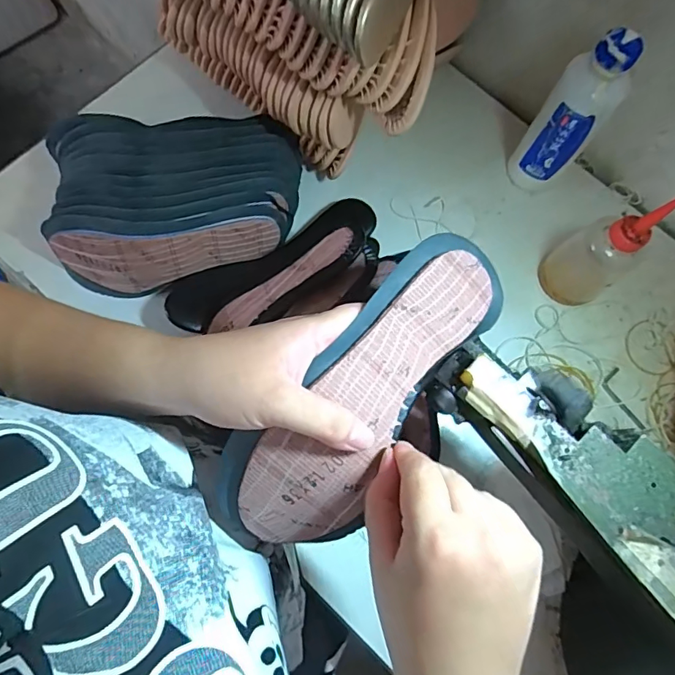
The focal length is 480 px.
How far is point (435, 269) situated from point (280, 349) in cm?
11.0

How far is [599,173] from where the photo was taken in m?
0.526

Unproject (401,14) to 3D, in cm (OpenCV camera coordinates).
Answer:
(4.6, -23.0, 34.1)

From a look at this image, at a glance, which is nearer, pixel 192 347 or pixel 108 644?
pixel 108 644

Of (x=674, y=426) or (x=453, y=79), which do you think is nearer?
(x=674, y=426)

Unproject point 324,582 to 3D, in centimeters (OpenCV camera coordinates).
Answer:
(-1.1, 22.3, 43.5)

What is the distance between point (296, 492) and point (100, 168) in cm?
34.6

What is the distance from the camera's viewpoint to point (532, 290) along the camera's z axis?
50.7 cm

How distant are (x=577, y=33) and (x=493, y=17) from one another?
8.7 cm

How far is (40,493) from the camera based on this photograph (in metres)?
0.184

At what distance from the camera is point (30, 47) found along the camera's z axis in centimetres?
149.7

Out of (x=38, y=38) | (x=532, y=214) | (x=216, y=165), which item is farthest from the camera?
(x=38, y=38)

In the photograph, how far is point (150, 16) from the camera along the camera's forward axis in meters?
1.277

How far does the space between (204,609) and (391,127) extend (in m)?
0.358

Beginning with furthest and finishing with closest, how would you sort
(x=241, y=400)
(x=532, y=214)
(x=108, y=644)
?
1. (x=532, y=214)
2. (x=241, y=400)
3. (x=108, y=644)

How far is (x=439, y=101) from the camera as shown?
21.41 inches

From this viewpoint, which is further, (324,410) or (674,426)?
(674,426)

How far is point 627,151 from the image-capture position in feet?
1.611

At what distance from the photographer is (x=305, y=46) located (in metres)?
0.373

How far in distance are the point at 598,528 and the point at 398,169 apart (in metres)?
0.400

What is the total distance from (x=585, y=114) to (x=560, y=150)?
0.153 ft

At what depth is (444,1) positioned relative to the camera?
1.512ft

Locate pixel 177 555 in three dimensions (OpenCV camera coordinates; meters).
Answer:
(-0.074, 0.101, 0.221)
